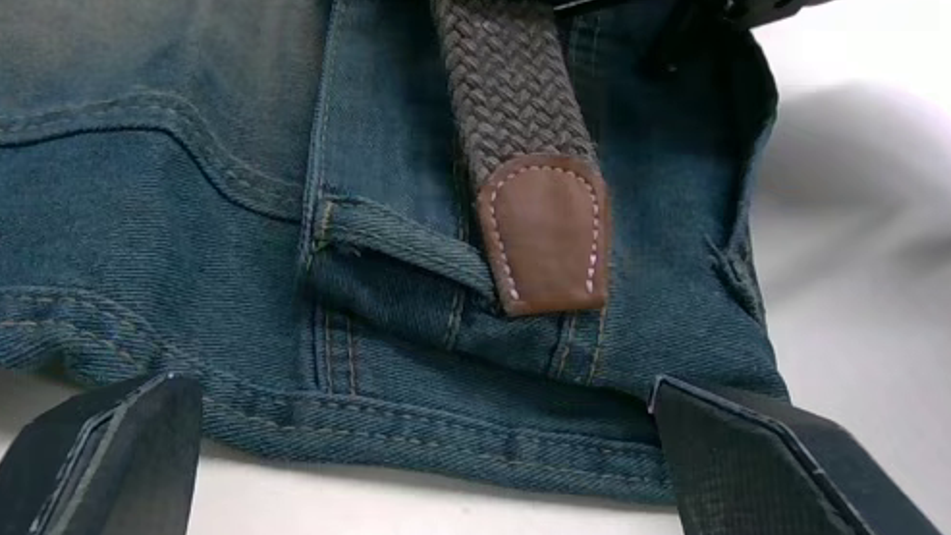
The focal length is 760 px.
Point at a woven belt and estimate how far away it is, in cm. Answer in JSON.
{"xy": [544, 215], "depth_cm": 16.8}
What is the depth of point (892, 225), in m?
0.27
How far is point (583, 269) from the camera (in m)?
0.17
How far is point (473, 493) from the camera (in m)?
0.18
